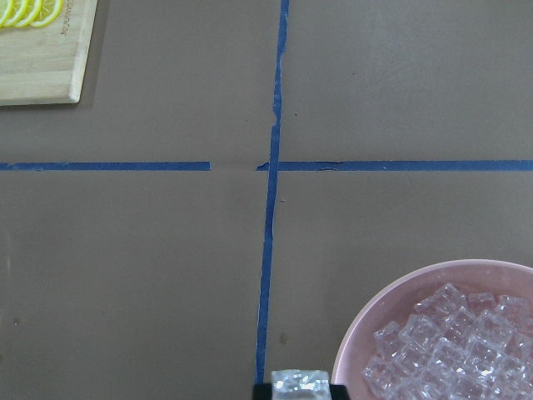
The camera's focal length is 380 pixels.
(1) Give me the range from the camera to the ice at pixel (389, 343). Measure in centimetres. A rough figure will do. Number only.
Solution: 32
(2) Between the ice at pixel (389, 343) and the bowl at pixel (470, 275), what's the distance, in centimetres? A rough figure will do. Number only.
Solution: 9
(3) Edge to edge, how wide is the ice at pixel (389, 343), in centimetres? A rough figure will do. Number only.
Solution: 2
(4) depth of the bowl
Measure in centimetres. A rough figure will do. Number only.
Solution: 29
